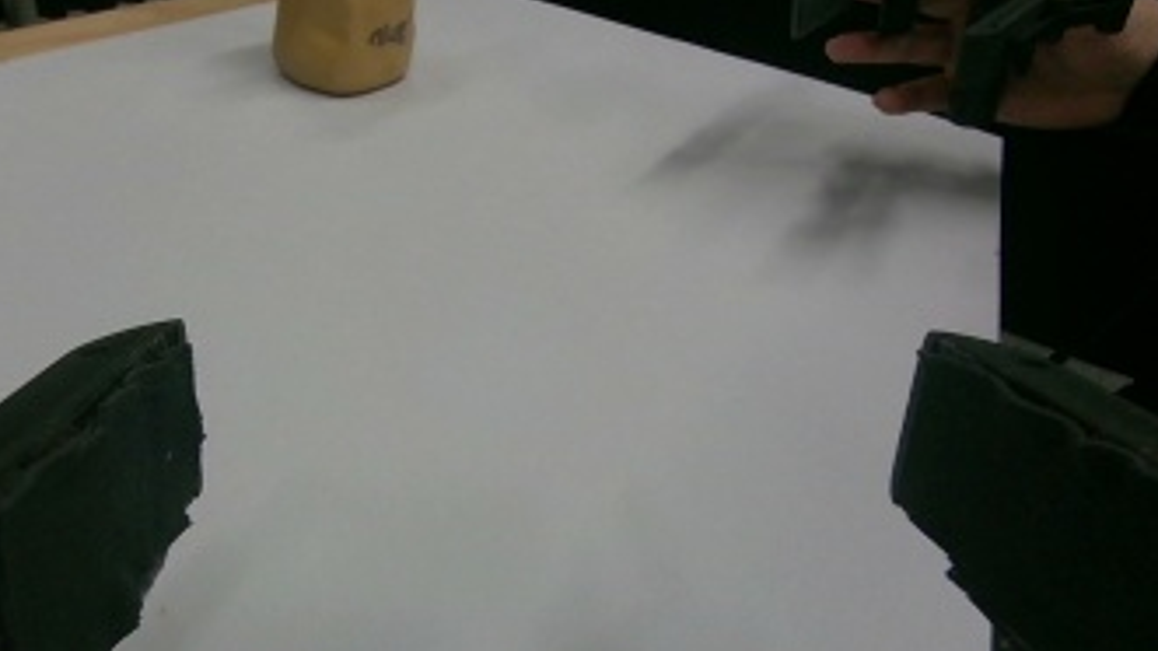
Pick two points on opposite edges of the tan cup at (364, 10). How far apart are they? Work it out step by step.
Real span ~ 7.6 cm
Edges: (276, 3), (412, 15)
Apparent span = sqrt((412 - 276)**2 + (15 - 3)**2) = 137 px
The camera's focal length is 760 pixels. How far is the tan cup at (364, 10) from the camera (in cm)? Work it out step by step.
Distance = focal length * real span / apparent span = 760 * 7.6 / 137 = 42.2 cm
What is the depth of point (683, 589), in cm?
20.2
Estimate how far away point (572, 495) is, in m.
0.224
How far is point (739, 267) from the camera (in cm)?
34.3
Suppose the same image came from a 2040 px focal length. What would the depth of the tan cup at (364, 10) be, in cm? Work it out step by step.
Distance = focal length * real span / apparent span = 2040 * 7.6 / 137 = 113.2 cm
